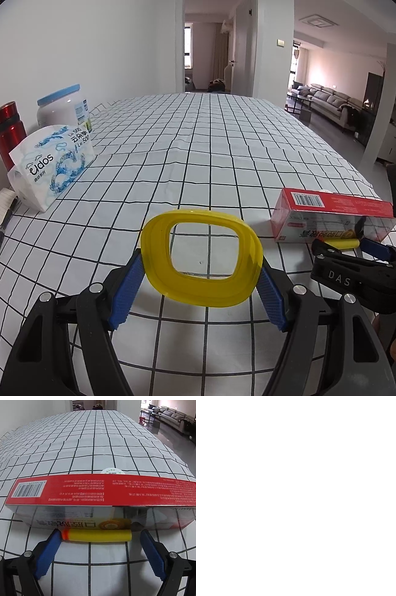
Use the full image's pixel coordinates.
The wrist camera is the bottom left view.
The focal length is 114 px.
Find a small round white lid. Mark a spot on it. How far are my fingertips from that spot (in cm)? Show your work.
Where the fingertips would meet: at (101, 534), depth ~ 12.9 cm
Small round white lid: at (112, 471), depth ~ 16.3 cm
Forward = object depth - fingertip depth = 16.3 - 12.9 = 3.4 cm
Right of the fingertips ~ 1.6 cm
Down from the fingertips ~ -8.5 cm
Distance = sqrt(forward**2 + right**2 + down**2) = sqrt(3.4**2 + 1.6**2 + (-8.5)**2) = 9.3 cm
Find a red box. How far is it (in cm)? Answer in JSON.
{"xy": [107, 498], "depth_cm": 8.3}
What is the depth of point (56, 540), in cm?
9.9
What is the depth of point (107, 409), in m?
1.894
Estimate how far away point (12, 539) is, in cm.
11.0
